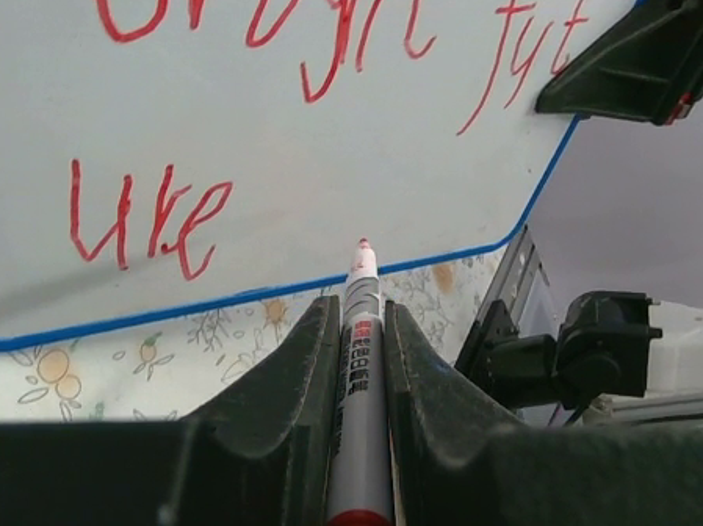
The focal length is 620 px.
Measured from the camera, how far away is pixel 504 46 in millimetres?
267

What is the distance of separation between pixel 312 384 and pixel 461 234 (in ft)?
0.870

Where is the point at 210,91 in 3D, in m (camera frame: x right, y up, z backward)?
(-0.046, 0.056, -0.199)

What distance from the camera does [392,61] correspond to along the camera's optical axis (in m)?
0.236

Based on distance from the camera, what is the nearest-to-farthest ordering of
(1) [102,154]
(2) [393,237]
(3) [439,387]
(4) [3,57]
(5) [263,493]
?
(5) [263,493]
(3) [439,387]
(4) [3,57]
(1) [102,154]
(2) [393,237]

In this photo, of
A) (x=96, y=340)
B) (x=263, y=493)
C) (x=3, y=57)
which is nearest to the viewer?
(x=263, y=493)

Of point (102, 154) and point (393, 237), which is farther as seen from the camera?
point (393, 237)

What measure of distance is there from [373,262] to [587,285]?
2.289ft

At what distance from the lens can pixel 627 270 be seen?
0.777 meters

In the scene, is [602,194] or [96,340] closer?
[96,340]

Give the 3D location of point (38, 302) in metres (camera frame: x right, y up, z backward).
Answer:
(-0.106, -0.013, -0.209)

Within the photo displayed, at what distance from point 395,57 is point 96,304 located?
14.6 centimetres

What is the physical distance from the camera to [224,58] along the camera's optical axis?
0.194 m

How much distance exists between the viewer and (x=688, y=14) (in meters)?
0.296

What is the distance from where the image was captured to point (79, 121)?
178 mm

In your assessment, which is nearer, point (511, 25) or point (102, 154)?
point (102, 154)

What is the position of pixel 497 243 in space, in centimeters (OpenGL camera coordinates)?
(8.8, 1.2, -36.8)

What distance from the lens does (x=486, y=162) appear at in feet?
1.033

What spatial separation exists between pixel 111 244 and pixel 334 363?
0.443ft

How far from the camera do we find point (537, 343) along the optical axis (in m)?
0.537

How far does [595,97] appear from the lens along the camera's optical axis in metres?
0.314

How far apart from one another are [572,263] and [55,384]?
70.3cm

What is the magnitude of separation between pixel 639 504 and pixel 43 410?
230 mm
